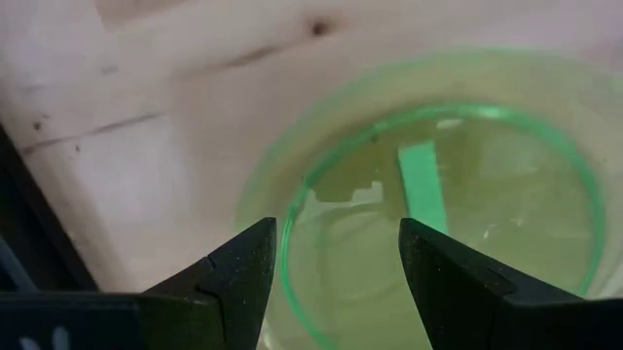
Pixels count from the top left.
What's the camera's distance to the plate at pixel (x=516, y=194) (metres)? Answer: 0.114 metres
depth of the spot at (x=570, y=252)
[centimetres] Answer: 12.1 centimetres
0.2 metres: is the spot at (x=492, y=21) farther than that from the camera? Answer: no
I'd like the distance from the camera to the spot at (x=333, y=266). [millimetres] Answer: 127 millimetres
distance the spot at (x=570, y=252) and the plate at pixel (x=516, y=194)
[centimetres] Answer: 3.5 centimetres
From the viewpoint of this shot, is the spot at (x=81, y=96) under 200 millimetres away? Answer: yes
